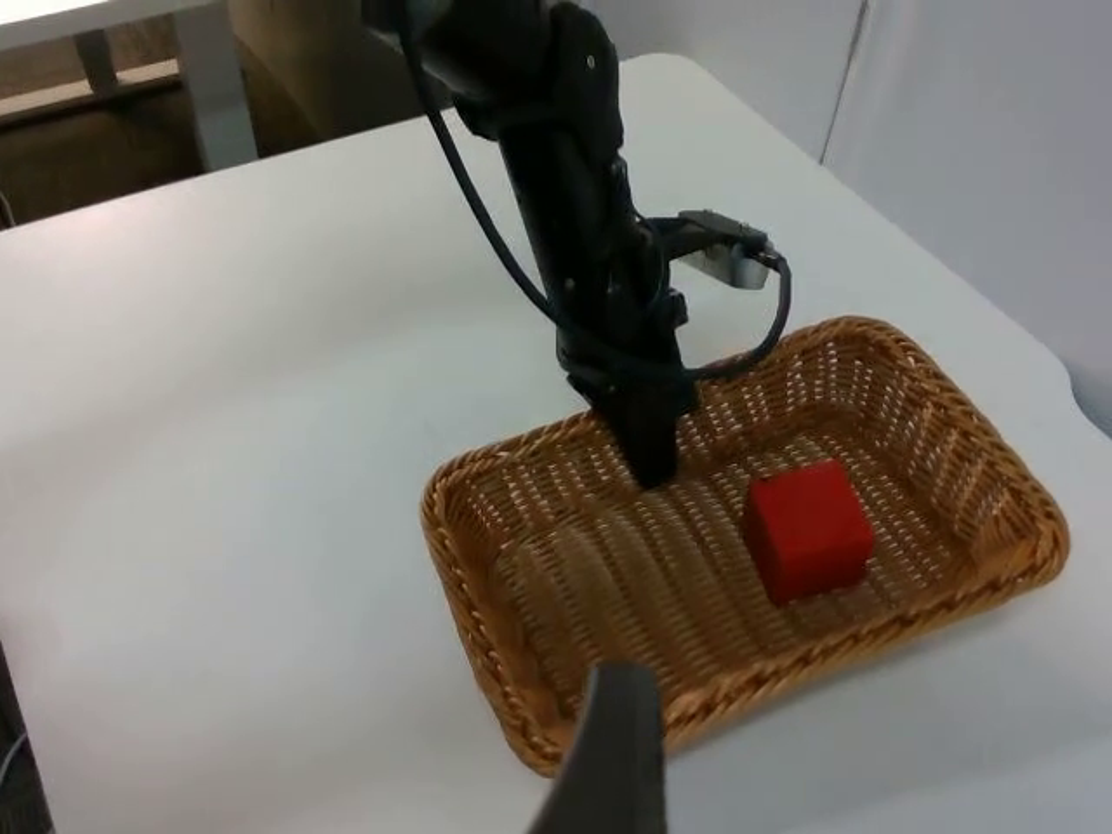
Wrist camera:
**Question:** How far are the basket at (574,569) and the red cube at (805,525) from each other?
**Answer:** approx. 13.2 centimeters

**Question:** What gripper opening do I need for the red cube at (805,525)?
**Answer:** approx. 6.4 centimeters

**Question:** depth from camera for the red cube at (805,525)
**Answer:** approx. 57.0 centimeters

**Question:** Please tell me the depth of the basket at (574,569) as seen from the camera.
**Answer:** approx. 60.8 centimeters

